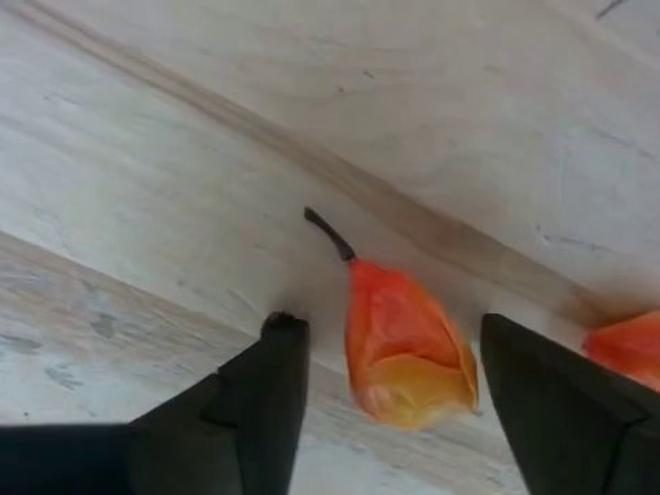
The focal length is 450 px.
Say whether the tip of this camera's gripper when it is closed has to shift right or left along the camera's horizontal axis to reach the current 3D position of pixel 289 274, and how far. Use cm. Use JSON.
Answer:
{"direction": "left", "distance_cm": 2.5}

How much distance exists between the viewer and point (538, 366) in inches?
3.02

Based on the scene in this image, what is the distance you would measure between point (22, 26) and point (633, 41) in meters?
0.130

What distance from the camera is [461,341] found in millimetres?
91

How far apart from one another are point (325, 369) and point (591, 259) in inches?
2.91

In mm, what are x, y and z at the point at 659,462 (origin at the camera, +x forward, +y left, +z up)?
(50, -39, -25)

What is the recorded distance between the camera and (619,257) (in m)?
0.108

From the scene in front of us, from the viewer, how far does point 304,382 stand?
0.320ft

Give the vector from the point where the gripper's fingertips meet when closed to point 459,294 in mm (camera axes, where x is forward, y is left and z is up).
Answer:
(3, -18, 8)

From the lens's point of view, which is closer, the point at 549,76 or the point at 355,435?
the point at 549,76

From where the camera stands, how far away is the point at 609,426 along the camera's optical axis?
5.8 centimetres

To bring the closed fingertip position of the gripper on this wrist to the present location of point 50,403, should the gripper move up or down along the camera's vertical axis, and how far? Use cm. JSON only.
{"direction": "down", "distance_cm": 2.2}

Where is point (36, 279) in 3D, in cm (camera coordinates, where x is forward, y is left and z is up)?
(11.2, 7.2, -0.8)

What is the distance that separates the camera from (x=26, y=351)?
0.118 m

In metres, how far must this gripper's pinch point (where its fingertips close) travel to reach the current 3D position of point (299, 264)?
0.028

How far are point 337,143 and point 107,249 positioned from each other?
61 millimetres

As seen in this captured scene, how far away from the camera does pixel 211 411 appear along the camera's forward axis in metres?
0.062

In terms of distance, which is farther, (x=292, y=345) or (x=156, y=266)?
(x=156, y=266)

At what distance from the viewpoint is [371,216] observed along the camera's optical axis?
4.16 inches

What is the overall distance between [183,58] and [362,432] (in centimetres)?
10.5

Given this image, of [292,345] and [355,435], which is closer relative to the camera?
[292,345]

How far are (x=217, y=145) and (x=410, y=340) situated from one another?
60mm

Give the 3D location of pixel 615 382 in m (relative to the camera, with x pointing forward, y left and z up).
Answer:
(0.068, -0.045, -0.021)

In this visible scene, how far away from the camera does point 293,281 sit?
0.111 metres
